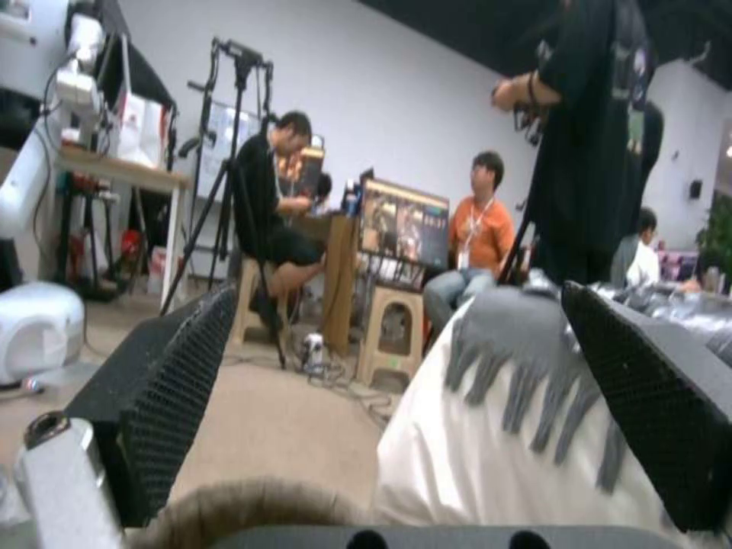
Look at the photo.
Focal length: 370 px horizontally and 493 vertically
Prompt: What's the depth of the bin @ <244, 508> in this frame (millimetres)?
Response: 212 millimetres, roughly.

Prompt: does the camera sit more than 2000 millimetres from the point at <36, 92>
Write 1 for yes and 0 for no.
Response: 0

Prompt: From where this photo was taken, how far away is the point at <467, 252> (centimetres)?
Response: It's roughly 228.3 centimetres from the lens.

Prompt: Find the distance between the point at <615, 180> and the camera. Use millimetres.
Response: Its depth is about 1149 millimetres.

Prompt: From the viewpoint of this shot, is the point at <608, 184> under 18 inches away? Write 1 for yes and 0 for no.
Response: 0

